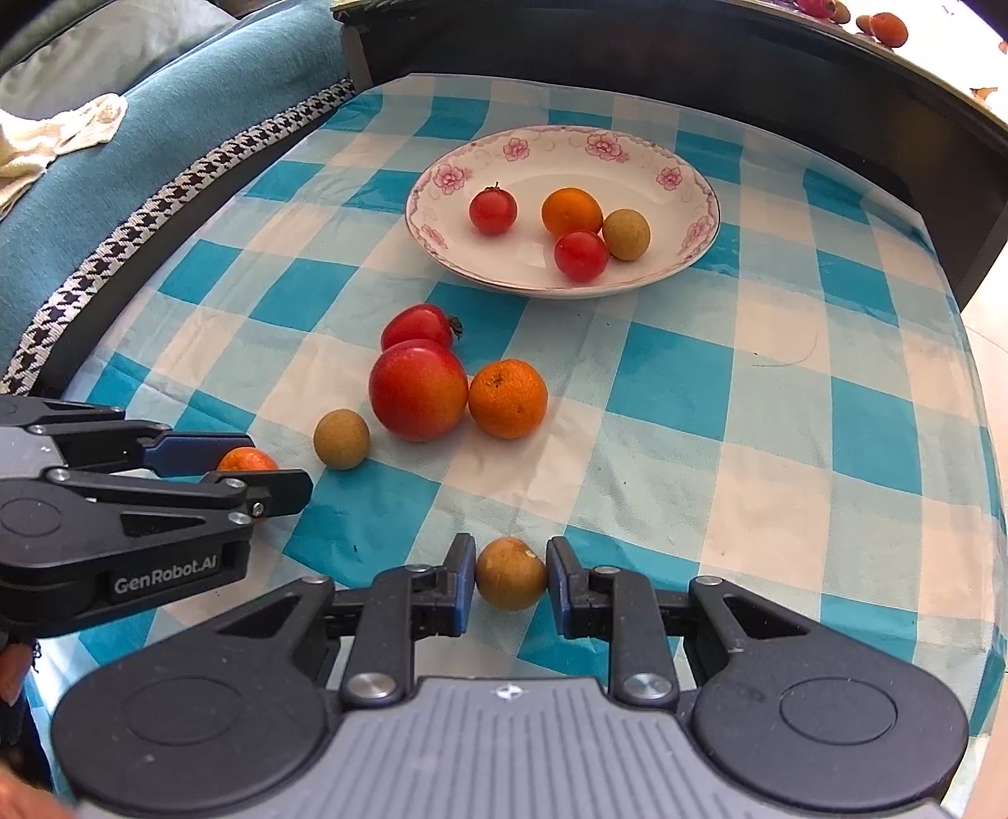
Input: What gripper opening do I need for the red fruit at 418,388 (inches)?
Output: 1.6
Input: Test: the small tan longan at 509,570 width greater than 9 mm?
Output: Yes
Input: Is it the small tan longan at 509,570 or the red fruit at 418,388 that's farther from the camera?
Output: red fruit
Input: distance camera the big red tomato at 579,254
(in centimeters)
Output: 22.0
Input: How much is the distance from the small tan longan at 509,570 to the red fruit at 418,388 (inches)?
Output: 3.3
